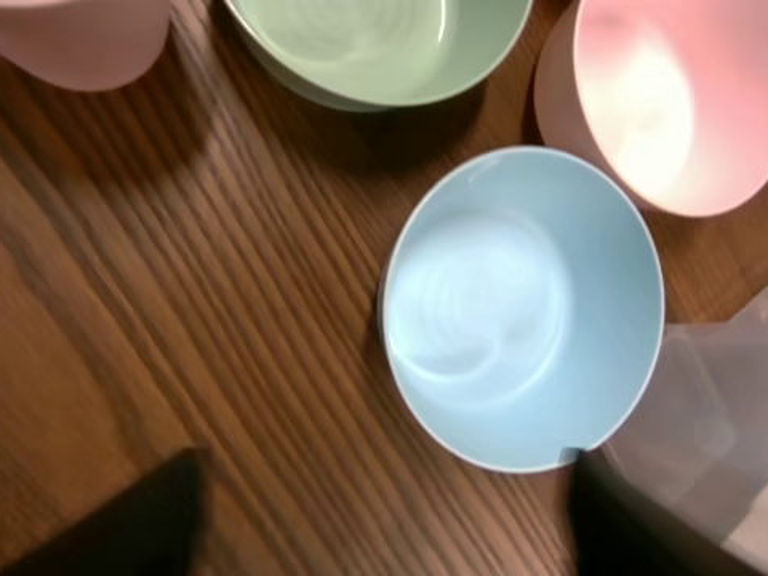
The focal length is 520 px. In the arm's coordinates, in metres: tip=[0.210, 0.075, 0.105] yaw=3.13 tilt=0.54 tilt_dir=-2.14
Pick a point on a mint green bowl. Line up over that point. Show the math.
Mint green bowl: at (367, 55)
Going straight down, the gripper lands at: (294, 370)
Error right in the image ≈ 0.028 m
Error up in the image ≈ 0.130 m
Image right, in the arm's axes = (cos(yaw), sin(yaw)) = (cos(3.13), sin(3.13)) = (-1.000, 0.012)
Image up, in the arm's axes = (-sin(yaw), cos(yaw)) = (-0.012, -1.000)
Move = error right × image right + error up × image up = 0.028 × (-1.000, 0.012) + 0.130 × (-0.012, -1.000) = (-0.030, -0.130) m
Target = tip + move = (0.210, 0.075) + (-0.030, -0.130) = (0.180, -0.055) m
Length of the move = √((-0.030)² + (-0.130)²) = 0.133 m
Lined up already (within 0.02 m)? 0.133 ≥ 0.02, so no
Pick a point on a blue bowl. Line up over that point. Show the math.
Blue bowl: at (524, 290)
Going straight down, the gripper lands at: (294, 370)
Error right in the image ≈ 0.103 m
Error up in the image ≈ 0.033 m
Image right, in the arm's axes = (cos(yaw), sin(yaw)) = (cos(3.13), sin(3.13)) = (-1.000, 0.012)
Image up, in the arm's axes = (-sin(yaw), cos(yaw)) = (-0.012, -1.000)
Move = error right × image right + error up × image up = 0.103 × (-1.000, 0.012) + 0.033 × (-0.012, -1.000) = (-0.103, -0.032) m
Target = tip + move = (0.210, 0.075) + (-0.103, -0.032) = (0.107, 0.043) m
Length of the move = √((-0.103)² + (-0.032)²) = 0.108 m
Lined up already (within 0.02 m)? 0.108 ≥ 0.02, so no
